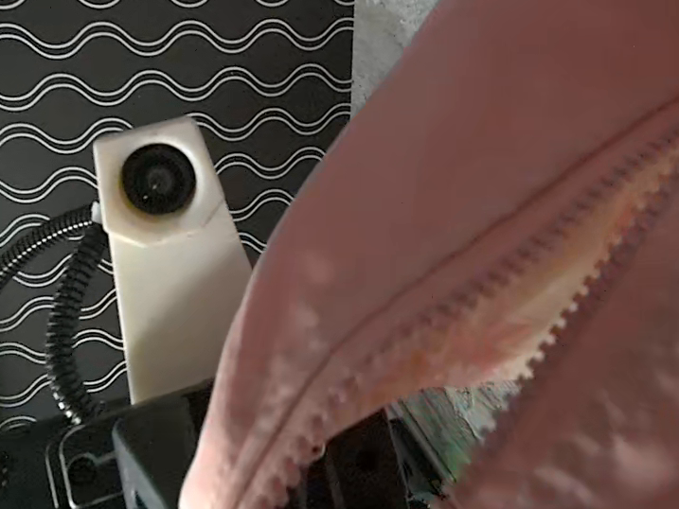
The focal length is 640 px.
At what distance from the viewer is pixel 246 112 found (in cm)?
62.5

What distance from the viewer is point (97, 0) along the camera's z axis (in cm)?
53.8

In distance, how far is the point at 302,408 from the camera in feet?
0.364

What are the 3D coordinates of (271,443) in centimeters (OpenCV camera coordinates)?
(-1.2, 3.0, 11.1)

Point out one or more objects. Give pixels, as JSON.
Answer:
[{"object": "zipper", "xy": [590, 286]}]

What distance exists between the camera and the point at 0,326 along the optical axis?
0.615 metres

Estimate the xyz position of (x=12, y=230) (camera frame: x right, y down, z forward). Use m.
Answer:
(-0.310, -0.023, 0.584)

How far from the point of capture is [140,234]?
0.592 ft

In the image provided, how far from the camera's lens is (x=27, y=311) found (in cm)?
61.9

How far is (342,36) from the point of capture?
0.630 meters

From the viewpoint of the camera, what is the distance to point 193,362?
0.192 metres
